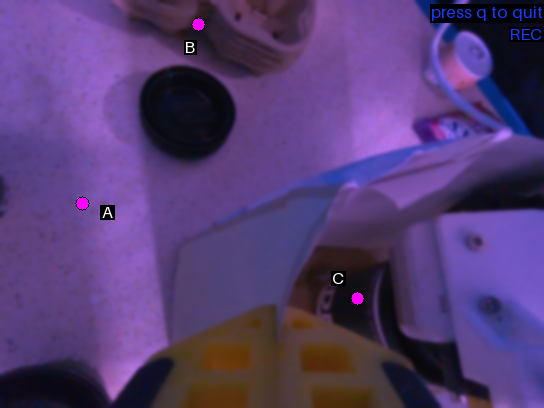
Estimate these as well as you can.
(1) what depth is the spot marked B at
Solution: 0.335 m
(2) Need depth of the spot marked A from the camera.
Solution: 0.298 m
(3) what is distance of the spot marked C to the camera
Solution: 0.233 m
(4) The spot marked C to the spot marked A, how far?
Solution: 0.251 m
